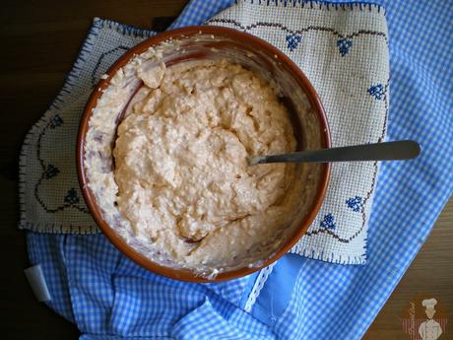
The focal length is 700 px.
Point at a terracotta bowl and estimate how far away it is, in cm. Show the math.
Pixel: (252, 61)
Edge pixels: (134, 260), (274, 47)
Span in the image = √((274 - 134)² + (260 - 47)²) = 255 px
Physical span ≈ 19.7 cm
Depth = focal length · physical span / span in the image = 700 · 19.7 / 255 = 54.1 cm
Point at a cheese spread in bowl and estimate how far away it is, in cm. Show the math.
Pixel: (201, 156)
Edge pixels: (163, 41), (236, 274)
Span in the image = √((236 - 163)² + (274 - 41)²) = 244 px
Physical span ≈ 19.3 cm
Depth = focal length · physical span / span in the image = 700 · 19.3 / 244 = 55.4 cm
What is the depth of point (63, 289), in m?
0.62
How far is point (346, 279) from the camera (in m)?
0.62
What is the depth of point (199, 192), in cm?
55.2
